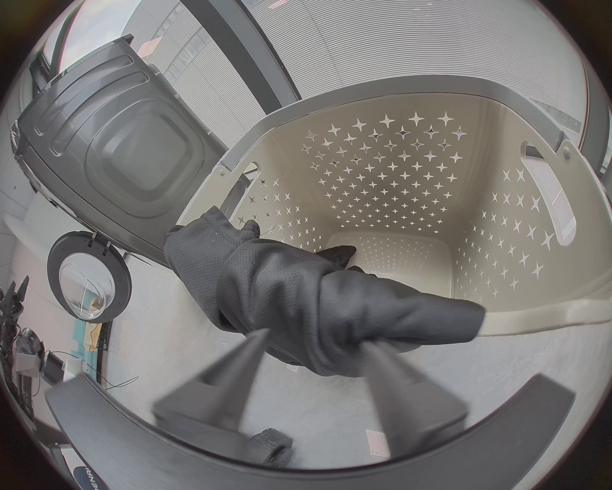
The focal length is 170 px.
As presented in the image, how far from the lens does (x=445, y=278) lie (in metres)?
0.30

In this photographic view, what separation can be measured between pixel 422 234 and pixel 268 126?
0.41m

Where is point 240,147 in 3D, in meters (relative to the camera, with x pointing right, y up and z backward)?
(-0.102, 0.153, -0.226)

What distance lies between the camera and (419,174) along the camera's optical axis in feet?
0.76

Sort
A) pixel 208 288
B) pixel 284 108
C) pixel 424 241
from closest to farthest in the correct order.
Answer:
pixel 208 288
pixel 284 108
pixel 424 241

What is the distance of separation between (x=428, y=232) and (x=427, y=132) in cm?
25.1

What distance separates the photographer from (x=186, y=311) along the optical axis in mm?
645

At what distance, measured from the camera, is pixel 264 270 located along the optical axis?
0.361 ft

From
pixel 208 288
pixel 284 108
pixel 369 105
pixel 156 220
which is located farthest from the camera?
pixel 156 220

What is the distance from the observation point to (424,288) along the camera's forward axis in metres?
0.32

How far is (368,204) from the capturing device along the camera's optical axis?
13.97 inches

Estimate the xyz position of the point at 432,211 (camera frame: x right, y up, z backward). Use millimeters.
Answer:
(259, 69, -287)

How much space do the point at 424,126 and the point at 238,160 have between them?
0.903 feet

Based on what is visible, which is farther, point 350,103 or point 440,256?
point 440,256

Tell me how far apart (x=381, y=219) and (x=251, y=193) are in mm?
302

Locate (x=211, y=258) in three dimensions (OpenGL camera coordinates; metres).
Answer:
(-0.068, -0.010, -0.109)

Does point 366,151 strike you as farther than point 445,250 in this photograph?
No

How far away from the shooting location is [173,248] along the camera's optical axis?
119mm

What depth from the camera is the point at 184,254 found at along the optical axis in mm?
112

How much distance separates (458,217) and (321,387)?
0.47m

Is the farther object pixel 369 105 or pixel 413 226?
pixel 413 226

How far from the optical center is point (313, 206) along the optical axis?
383 millimetres

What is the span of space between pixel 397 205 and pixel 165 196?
1.735 ft
